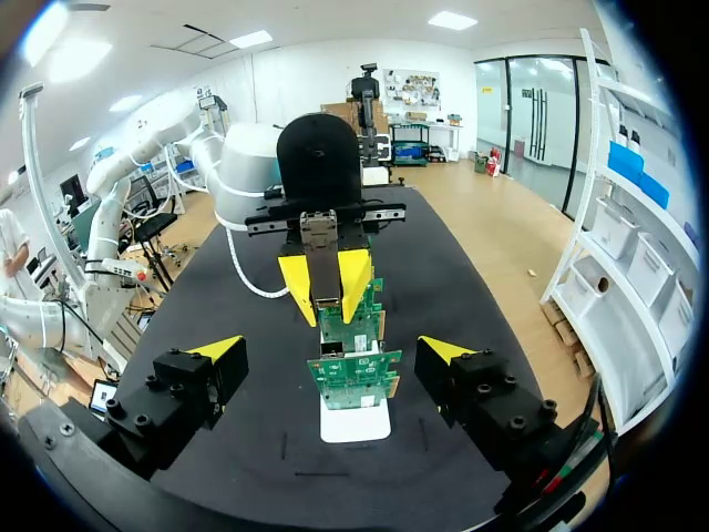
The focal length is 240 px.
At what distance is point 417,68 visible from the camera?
9.519 feet

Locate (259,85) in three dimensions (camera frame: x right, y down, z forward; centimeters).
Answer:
(-135.5, -289.6, 295.5)

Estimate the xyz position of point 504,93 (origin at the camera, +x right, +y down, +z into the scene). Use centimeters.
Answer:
(285.6, -288.4, 253.3)

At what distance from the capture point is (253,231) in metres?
0.19

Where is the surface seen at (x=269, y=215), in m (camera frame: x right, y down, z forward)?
(-0.061, -0.037, 0.192)

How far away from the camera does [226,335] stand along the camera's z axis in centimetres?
34.6

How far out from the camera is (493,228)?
1854mm

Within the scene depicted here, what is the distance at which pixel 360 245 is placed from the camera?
0.16 m

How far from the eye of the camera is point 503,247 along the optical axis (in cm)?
161.9

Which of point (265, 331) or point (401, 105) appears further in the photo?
point (401, 105)

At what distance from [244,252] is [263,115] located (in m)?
3.80

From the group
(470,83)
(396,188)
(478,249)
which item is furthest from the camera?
(470,83)

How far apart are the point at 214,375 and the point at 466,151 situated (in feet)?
16.47

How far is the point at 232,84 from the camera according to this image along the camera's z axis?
2894 mm

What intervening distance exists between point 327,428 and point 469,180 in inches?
140.36

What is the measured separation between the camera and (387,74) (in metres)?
3.01

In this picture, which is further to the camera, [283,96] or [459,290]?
[283,96]

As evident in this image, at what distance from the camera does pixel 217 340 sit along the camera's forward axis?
0.34 meters

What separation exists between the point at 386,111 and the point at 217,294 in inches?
161.32

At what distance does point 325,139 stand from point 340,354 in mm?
159

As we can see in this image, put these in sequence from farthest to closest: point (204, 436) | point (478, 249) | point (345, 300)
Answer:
1. point (478, 249)
2. point (204, 436)
3. point (345, 300)

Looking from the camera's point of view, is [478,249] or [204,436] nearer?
[204,436]

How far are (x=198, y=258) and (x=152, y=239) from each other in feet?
7.55
